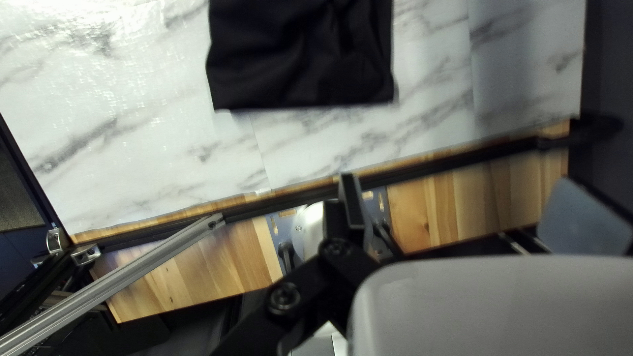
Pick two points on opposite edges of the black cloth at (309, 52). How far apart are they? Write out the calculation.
True size ≈ 23.0 cm
Edges: (208, 54), (390, 51)
Size in the image = √((390 - 208)² + (54 - 51)²) = 182 px
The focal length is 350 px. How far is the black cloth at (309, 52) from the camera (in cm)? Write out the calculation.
Depth = focal length · true size / size in the image = 350 · 23.0 / 182 = 44.2 cm
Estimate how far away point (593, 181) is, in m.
0.580
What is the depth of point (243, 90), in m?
0.441
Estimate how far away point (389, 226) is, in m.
0.549
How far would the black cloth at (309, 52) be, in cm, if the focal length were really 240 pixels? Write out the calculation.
Depth = focal length · true size / size in the image = 240 · 23.0 / 182 = 30.3 cm
